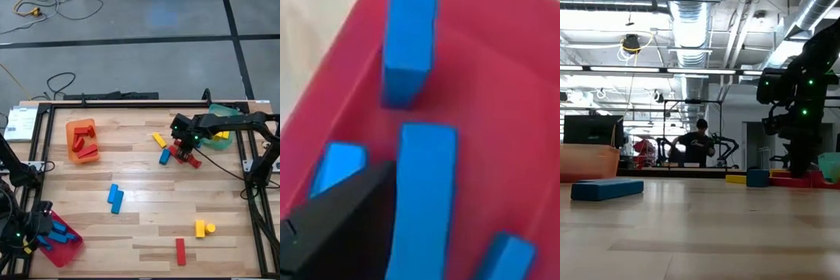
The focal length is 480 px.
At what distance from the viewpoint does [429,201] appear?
7.68 inches

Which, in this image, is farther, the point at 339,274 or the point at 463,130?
the point at 463,130

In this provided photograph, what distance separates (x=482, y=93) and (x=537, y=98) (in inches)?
1.13

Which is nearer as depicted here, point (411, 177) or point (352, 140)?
point (411, 177)

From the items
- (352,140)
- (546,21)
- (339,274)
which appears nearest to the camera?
(339,274)

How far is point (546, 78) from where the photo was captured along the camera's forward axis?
23.6 centimetres

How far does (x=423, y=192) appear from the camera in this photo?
19.5 centimetres

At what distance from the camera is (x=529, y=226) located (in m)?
0.237

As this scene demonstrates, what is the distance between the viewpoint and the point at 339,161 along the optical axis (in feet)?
0.562

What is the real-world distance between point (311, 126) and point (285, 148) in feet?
0.068

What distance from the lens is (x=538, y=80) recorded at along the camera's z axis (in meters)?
0.239

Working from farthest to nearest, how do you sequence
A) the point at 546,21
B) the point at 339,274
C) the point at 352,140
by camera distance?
the point at 352,140
the point at 546,21
the point at 339,274

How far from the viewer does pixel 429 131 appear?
0.197 metres

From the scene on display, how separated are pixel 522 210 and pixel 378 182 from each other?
0.159m

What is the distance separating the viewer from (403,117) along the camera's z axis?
233mm

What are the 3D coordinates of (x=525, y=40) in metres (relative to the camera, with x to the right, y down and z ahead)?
(0.049, -0.046, 0.213)

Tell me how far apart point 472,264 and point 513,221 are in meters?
0.029

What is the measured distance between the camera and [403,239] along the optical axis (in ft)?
0.631

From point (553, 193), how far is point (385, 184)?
161mm

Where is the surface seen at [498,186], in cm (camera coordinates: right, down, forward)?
(3.9, 2.3, 23.7)

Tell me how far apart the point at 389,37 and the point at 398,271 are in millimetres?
96

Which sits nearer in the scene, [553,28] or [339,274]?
[339,274]

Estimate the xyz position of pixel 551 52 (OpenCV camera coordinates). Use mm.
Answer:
(60, -40, 211)
